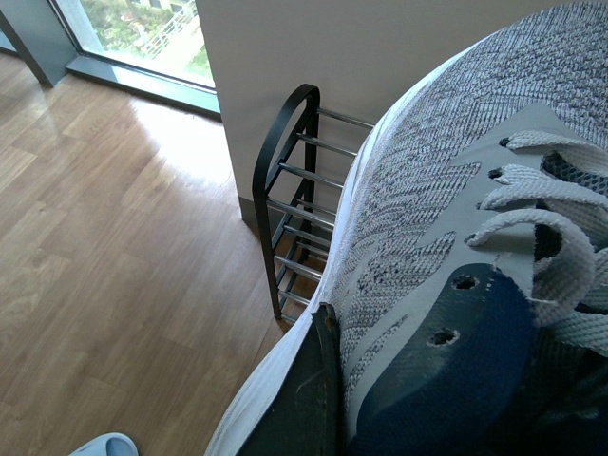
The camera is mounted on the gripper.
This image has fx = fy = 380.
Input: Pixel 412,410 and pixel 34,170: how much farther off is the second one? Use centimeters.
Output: 107.6
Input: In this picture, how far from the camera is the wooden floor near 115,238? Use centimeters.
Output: 101.1
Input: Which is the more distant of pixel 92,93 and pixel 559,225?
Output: pixel 92,93
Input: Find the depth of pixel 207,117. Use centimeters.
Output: 125.8
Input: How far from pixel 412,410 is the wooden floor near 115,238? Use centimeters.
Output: 108.3
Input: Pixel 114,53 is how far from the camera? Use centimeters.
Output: 134.7
